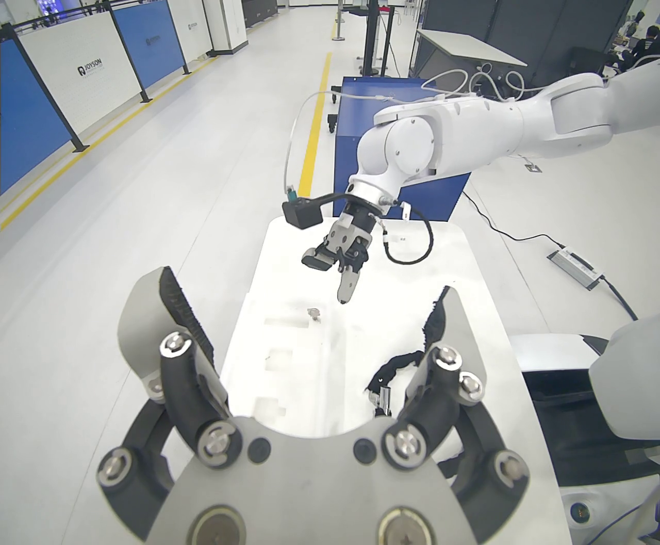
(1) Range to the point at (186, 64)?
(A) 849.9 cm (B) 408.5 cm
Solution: B
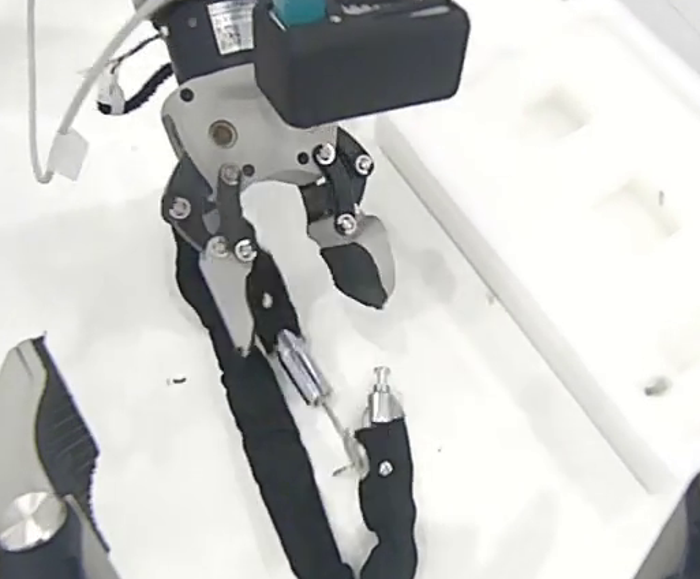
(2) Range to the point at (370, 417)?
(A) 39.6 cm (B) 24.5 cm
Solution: A
